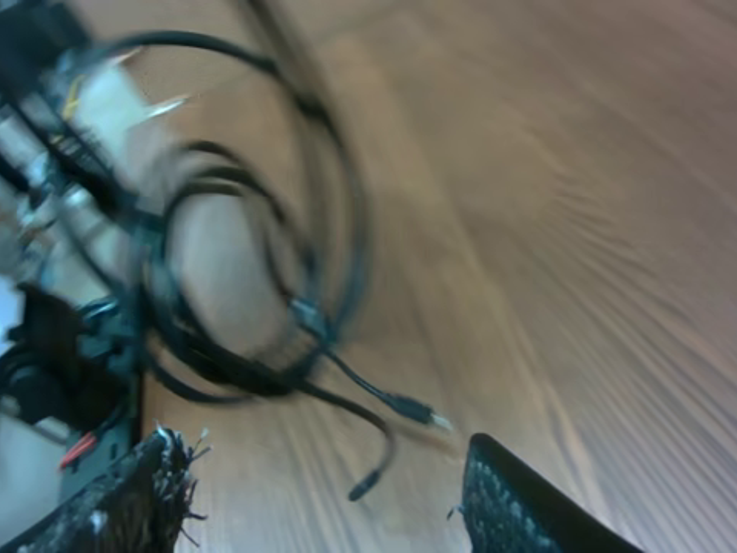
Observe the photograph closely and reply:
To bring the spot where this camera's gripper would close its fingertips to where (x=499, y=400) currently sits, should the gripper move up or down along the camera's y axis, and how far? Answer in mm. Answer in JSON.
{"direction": "down", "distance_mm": 65}

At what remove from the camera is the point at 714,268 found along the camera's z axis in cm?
42.8

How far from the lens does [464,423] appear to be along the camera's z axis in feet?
1.324

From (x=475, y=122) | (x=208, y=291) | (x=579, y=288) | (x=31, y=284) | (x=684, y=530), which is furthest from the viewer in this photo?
(x=475, y=122)

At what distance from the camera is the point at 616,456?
36.4 cm

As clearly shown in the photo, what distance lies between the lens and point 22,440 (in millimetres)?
1477

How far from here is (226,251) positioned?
0.591 metres

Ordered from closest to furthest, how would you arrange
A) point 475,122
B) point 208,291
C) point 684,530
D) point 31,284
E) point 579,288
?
point 684,530, point 31,284, point 579,288, point 208,291, point 475,122

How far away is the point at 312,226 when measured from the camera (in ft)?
1.892

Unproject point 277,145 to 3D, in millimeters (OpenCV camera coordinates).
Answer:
(-129, -184, 690)

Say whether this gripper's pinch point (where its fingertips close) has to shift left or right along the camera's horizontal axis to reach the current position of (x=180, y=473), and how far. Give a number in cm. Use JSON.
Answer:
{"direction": "left", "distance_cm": 2.6}

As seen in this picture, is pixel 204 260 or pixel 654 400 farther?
pixel 204 260

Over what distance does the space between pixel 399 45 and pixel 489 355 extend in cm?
52.9

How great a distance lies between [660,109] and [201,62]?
2.189 ft

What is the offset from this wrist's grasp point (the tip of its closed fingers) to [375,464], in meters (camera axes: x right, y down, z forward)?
(0.012, 0.116, 0.306)

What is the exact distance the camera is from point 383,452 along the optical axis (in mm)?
405

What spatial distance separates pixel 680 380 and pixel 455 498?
18.8 centimetres

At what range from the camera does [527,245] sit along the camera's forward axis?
487 millimetres

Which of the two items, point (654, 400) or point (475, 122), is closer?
point (654, 400)

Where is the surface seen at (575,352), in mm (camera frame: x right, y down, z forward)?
(166, 61, 415)

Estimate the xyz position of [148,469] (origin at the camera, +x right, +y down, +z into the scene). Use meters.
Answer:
(-0.034, 0.029, 0.073)

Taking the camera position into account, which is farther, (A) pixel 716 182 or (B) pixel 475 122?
(B) pixel 475 122

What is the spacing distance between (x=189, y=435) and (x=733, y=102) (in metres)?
0.630

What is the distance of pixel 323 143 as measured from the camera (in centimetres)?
66.4

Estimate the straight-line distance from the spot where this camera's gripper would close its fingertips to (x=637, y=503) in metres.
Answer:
0.333

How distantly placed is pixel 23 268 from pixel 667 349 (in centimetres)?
246.2

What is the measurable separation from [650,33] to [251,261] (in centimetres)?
55.1
